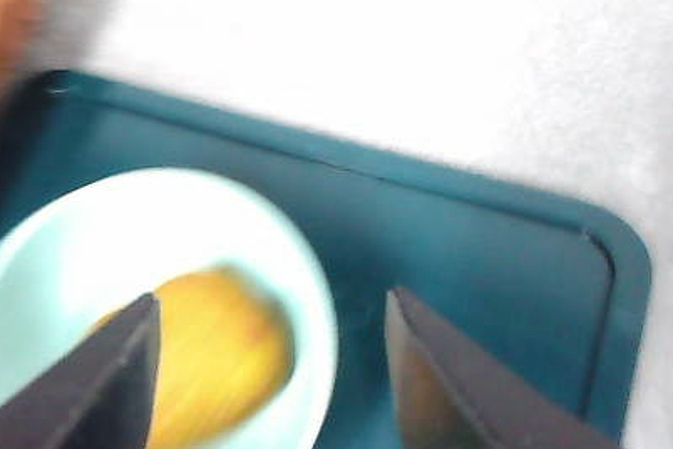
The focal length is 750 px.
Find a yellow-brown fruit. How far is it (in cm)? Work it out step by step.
Location: (215, 357)
Edges: (217, 437), (227, 266)
Size in pixels = √((227 − 217)² + (437 − 266)²) = 171 px
Physical size ≈ 5.5 cm
Depth = focal length × physical size / size in pixels = 750 × 5.5 / 171 = 24.1 cm
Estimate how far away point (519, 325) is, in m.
0.27
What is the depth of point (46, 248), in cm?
26.7
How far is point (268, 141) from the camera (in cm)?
31.2
